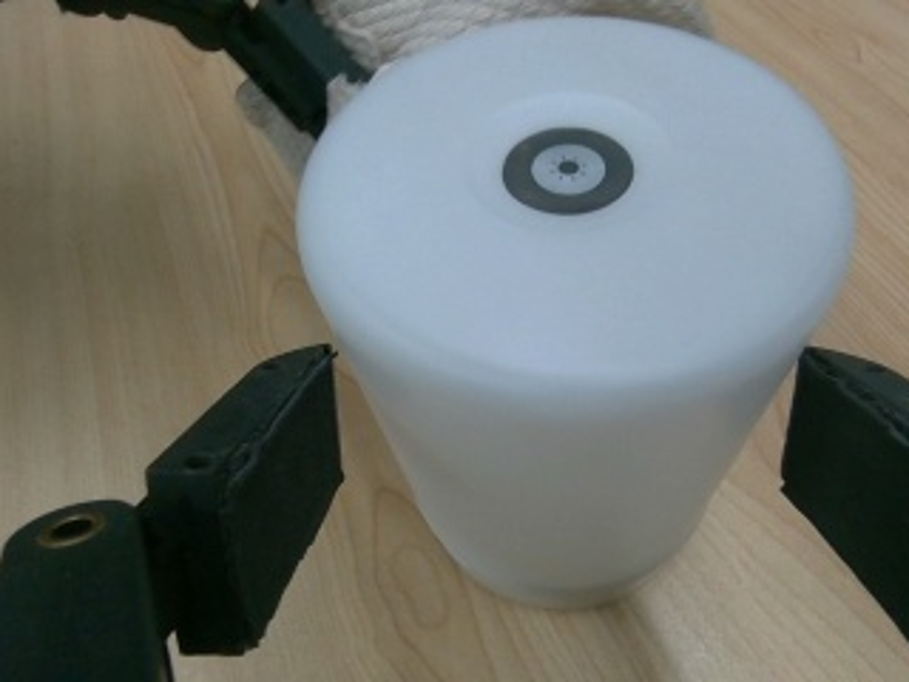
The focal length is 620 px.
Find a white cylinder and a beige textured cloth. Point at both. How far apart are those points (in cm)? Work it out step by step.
White cylinder: at (578, 191), depth: about 7.8 cm
Beige textured cloth: at (384, 29), depth: about 13.2 cm
Gap across the image: about 6.0 cm
Depth gap = 13.2 - 7.8 = 5.4 cm
Total distance = sqrt(gap across the image^2 + depth gap^2) = sqrt(6.0^2 + 5.4^2) = 8.1 cm
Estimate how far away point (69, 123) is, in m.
0.309
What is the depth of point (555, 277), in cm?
7.1
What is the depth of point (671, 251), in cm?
7.4
